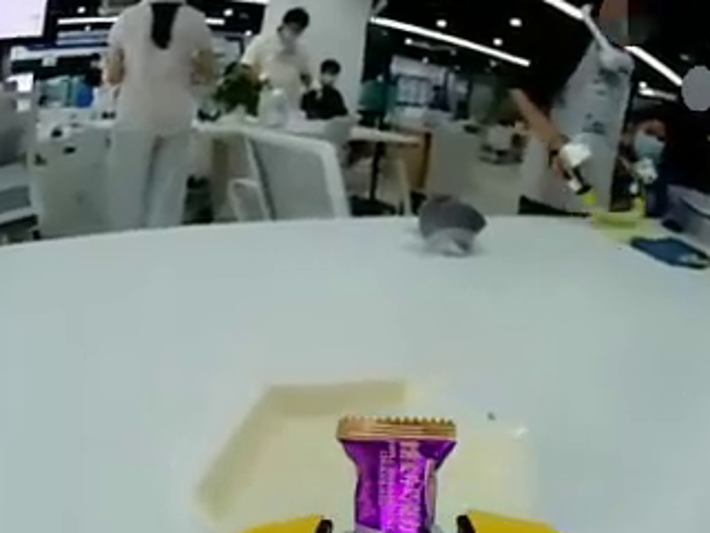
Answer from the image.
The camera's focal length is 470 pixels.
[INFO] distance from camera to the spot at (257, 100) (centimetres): 288.4
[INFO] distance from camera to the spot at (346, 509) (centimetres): 26.7
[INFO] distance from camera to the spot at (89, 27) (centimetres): 466.0
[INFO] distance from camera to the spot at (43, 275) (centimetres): 53.8
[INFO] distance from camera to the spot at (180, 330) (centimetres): 46.0
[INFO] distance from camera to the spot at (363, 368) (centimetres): 43.7
